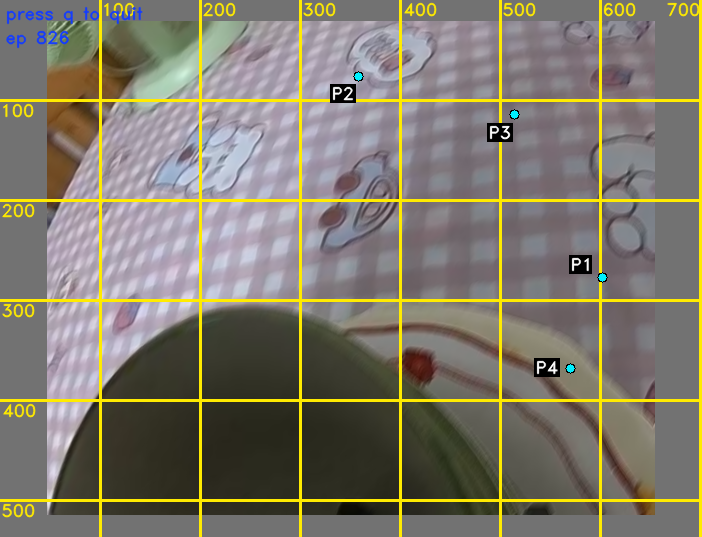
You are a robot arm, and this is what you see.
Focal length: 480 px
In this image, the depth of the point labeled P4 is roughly 136 mm.
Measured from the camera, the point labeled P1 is 194 mm away.
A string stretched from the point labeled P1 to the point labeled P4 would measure 77 mm.
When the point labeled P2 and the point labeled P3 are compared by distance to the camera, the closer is the point labeled P3.
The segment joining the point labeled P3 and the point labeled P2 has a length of 135 mm.
